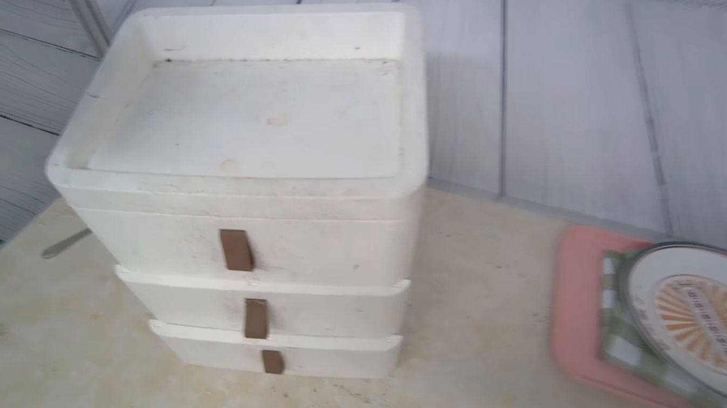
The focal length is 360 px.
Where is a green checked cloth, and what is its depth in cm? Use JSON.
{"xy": [621, 355], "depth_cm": 39.0}
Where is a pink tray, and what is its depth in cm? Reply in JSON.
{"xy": [576, 304], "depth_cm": 44.2}
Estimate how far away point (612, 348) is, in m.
0.396
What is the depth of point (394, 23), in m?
0.309
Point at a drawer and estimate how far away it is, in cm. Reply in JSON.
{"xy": [320, 248], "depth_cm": 26.2}
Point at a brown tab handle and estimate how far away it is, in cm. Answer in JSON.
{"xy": [235, 248], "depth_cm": 26.4}
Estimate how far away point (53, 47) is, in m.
0.635
